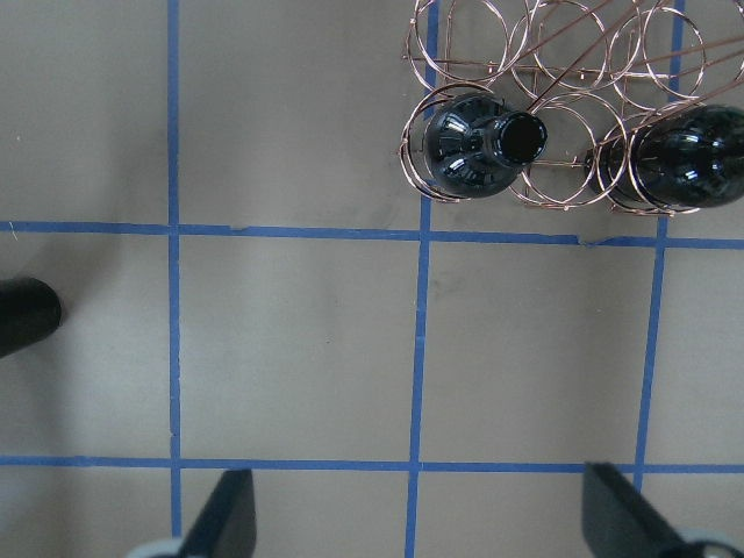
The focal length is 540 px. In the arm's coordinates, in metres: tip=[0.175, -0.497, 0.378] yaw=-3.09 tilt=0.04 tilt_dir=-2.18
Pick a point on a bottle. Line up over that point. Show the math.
Bottle: at (460, 133)
Going straight down, the gripper lands at: (379, 313)
Gap right in the image ≈ 0.050 m
Gap up in the image ≈ 0.141 m
Image right, in the arm's axes = (cos(yaw), sin(yaw)) = (cos(-3.09), sin(-3.09)) = (-0.999, -0.052)
Image up, in the arm's axes = (-sin(yaw), cos(yaw)) = (0.052, -0.999)
Move = gap right * image right + gap up * image up = 0.050 * (-0.999, -0.052) + 0.141 * (0.052, -0.999) = (-0.043, -0.143) m
Goal = tip + move = (0.175, -0.497) + (-0.043, -0.143) = (0.132, -0.640) m
Length of the move = sqrt((-0.043)^2 + (-0.143)^2) = 0.149 m
Lined up already (within 0.02 m)? 0.149 >= 0.02, so no
